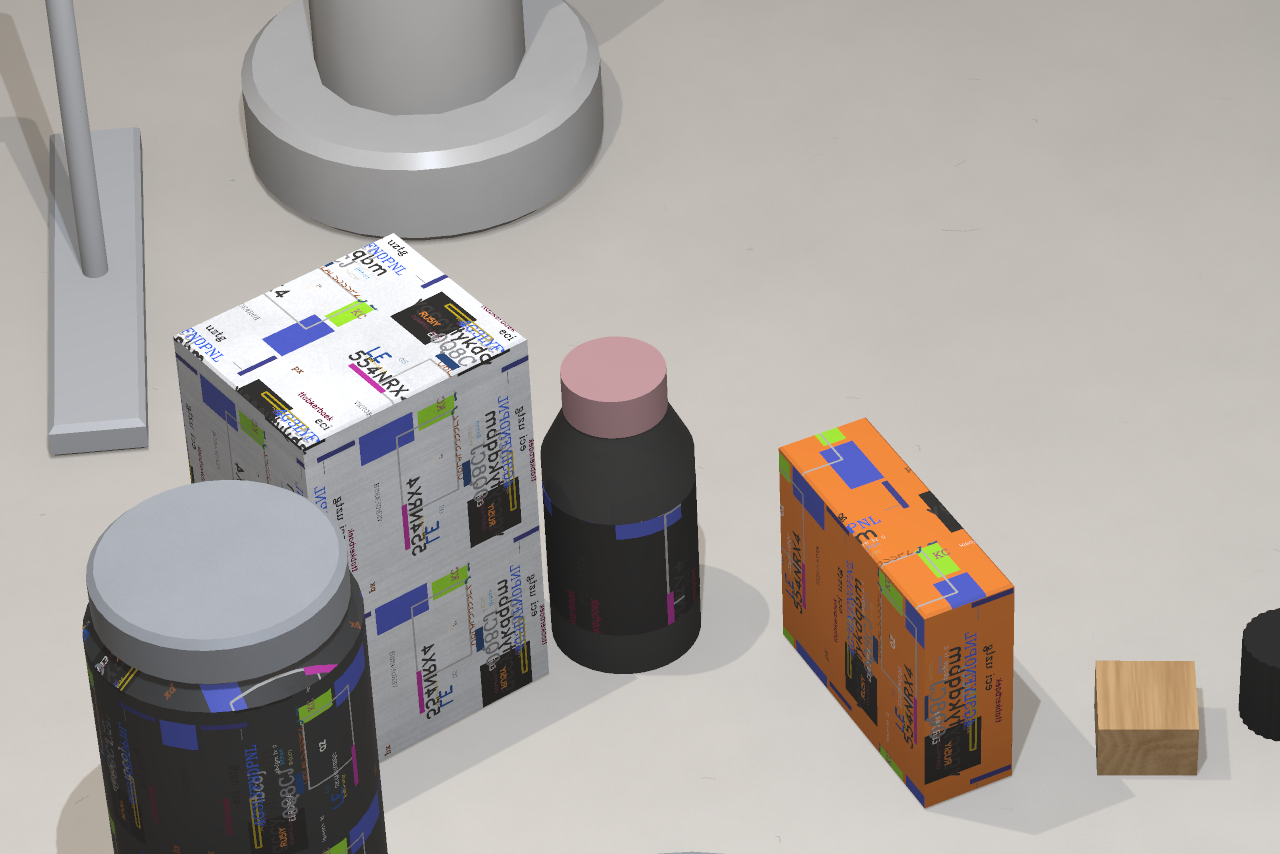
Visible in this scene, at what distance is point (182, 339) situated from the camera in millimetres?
1331

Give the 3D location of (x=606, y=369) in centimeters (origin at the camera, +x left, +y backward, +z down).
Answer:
(0.9, -136.0, -1.6)

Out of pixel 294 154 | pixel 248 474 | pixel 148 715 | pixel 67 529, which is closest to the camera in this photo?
pixel 148 715

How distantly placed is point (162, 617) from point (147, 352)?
0.334 m

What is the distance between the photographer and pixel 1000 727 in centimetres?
134.8

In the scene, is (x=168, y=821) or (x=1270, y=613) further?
(x=1270, y=613)

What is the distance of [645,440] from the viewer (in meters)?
1.359

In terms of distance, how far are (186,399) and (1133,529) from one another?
294mm

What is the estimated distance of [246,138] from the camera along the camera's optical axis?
1620mm

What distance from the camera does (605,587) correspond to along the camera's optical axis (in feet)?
4.535

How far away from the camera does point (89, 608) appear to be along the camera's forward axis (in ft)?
4.062

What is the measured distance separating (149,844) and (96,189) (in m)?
0.335

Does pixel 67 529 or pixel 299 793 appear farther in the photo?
pixel 67 529

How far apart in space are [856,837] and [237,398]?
212 mm

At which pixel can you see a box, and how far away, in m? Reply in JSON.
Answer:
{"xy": [897, 611], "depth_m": 1.325}

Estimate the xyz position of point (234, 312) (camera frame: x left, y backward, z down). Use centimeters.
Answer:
(11.2, -133.9, -3.2)

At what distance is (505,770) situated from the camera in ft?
4.503

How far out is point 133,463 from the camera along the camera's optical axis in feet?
4.878
